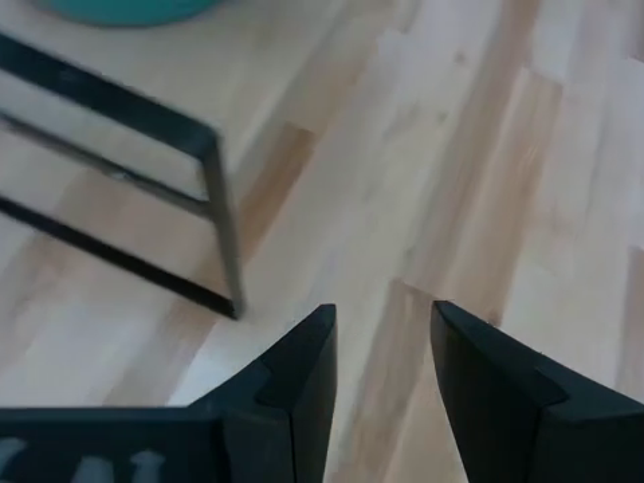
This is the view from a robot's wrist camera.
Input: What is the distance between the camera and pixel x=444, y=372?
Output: 0.093 m
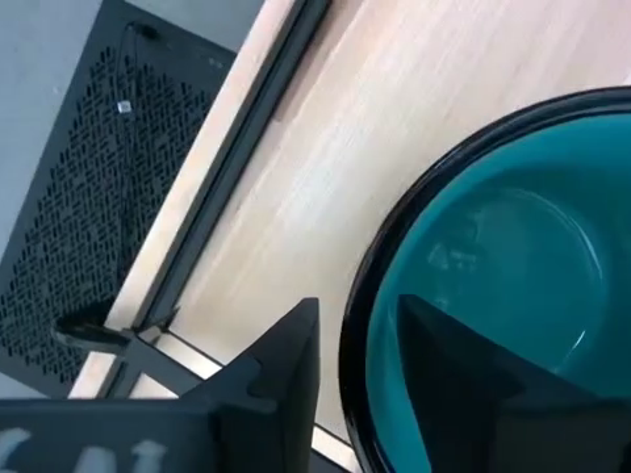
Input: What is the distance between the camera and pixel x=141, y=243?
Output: 0.608 m
